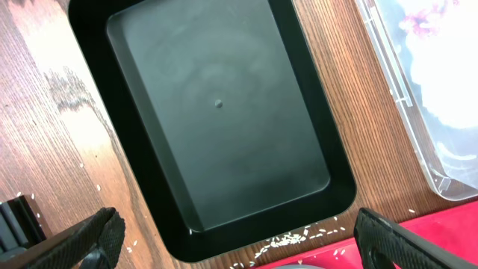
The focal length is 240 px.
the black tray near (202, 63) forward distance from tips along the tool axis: 18.8 cm
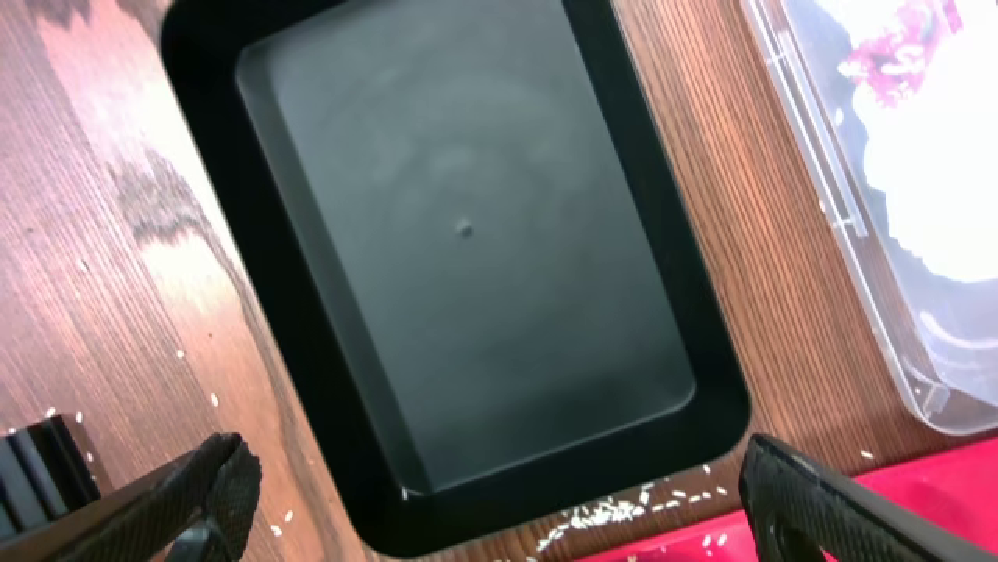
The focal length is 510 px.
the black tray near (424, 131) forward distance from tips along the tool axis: 19.2 cm
